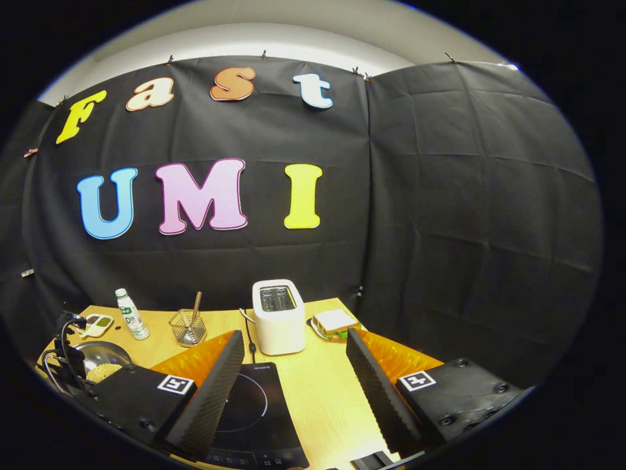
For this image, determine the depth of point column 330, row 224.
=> 94.2 centimetres
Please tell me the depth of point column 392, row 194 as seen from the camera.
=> 92.8 centimetres
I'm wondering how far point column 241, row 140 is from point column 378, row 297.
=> 105.9 centimetres
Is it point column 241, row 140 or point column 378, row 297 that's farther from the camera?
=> point column 378, row 297
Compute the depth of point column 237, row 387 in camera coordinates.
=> 29.0 centimetres
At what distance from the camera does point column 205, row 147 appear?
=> 65.9 centimetres
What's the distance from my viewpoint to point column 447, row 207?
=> 72.6 centimetres
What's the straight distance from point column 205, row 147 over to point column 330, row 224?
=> 65.2 centimetres
